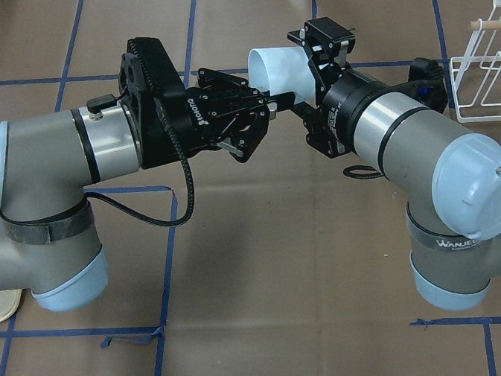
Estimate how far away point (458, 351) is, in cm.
76.2
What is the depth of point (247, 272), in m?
0.825
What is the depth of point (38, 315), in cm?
81.6
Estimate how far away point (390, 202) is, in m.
0.863
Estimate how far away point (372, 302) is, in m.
0.797
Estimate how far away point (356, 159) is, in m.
0.899
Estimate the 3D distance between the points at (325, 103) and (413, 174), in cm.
13.9
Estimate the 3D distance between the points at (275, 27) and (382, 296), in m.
0.567
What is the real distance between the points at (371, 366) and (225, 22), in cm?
70.5
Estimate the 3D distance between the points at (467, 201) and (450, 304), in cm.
15.9
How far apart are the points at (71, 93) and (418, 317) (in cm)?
75.3
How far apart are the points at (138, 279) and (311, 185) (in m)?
0.321
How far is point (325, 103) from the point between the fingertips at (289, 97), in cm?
8.7
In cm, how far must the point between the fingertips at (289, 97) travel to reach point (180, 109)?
14.0
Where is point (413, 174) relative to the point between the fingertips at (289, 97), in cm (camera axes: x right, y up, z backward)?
10.8, -9.4, 16.9
